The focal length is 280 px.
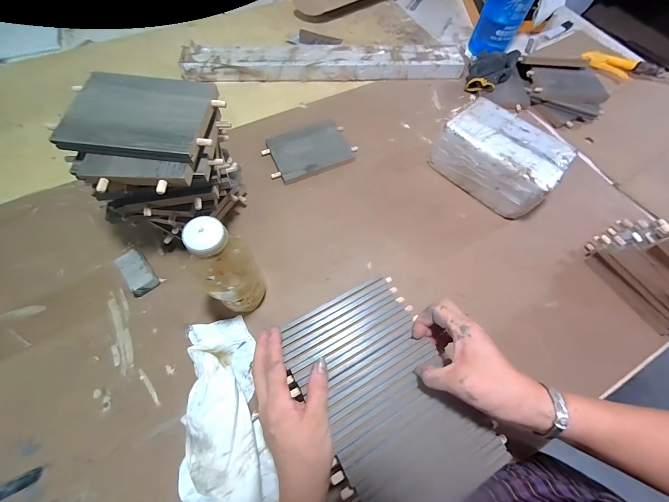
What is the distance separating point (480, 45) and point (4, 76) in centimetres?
116.5

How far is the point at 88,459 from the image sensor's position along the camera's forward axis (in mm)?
366

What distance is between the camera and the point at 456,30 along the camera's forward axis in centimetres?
85.2

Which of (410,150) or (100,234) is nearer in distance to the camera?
(100,234)

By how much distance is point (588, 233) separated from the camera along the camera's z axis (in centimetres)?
54.1

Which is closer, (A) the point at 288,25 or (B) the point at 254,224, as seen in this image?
(B) the point at 254,224

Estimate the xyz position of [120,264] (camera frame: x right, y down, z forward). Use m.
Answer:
(-0.339, 0.021, 0.450)

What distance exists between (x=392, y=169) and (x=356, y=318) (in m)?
0.35

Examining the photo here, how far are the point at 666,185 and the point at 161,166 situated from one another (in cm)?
99.4

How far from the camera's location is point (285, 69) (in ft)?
2.19

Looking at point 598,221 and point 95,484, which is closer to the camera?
point 95,484

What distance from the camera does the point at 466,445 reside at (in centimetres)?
28.7

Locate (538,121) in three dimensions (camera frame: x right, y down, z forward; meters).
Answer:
(0.487, -0.309, 0.677)

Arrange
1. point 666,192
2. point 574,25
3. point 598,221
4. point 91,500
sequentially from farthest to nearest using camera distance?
point 574,25 > point 666,192 > point 598,221 > point 91,500

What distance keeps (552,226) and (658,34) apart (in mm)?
1583

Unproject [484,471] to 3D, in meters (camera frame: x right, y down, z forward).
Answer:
(0.146, 0.215, 0.276)

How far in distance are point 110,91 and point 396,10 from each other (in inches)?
33.35

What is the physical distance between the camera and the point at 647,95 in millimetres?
728

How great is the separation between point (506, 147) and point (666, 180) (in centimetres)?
48.2

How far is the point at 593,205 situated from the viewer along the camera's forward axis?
58.1 centimetres

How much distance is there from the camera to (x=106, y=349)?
16.66 inches

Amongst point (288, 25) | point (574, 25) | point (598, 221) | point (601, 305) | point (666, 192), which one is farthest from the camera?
point (574, 25)

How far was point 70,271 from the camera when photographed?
0.47 metres
